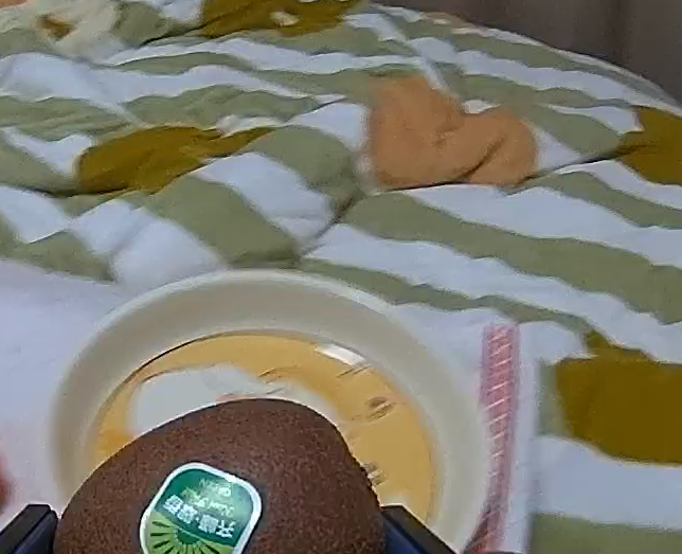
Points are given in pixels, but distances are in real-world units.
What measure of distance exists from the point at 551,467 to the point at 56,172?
59.5 cm

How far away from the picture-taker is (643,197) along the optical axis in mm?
918

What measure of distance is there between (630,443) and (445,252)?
1.102 feet

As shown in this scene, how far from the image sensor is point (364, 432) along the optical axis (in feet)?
1.246

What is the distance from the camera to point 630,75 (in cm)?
125.9

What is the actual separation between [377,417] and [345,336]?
50mm

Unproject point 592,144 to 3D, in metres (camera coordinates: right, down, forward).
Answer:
(0.330, -0.173, 0.986)

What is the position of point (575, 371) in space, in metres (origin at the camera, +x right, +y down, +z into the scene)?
(0.188, 0.071, 0.607)

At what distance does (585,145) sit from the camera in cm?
98.0

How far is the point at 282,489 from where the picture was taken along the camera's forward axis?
0.120 m

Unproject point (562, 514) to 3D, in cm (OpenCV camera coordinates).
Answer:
(15.6, 15.7, 51.0)

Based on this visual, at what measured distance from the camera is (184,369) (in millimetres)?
395

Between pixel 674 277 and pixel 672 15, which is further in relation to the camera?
pixel 672 15

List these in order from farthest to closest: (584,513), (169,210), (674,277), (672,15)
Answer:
(672,15)
(674,277)
(169,210)
(584,513)

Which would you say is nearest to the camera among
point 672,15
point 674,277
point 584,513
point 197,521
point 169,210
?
point 197,521

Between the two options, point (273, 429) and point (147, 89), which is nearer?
point (273, 429)

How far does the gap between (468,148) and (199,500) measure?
33.53 inches

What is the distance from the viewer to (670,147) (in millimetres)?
1027

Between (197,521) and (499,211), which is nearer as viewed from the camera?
(197,521)

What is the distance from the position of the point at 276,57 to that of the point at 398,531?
1030mm

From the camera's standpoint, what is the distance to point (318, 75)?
104.4cm

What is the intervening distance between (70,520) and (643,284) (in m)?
0.765

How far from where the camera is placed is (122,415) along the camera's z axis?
367 mm
